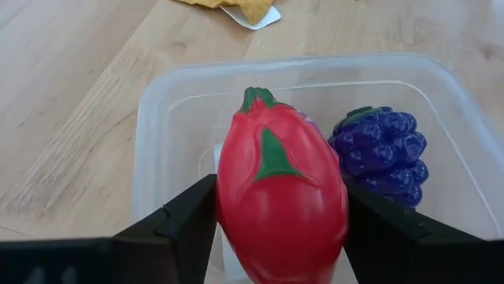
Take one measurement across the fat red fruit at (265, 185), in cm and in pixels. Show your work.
Actual span ≈ 4.1 cm
Endpoints: (216, 185), (345, 185)
Span in pixels = 345 - 216 = 129 px
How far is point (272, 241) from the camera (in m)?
0.075
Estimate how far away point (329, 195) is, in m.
0.076
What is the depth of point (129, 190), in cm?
15.5
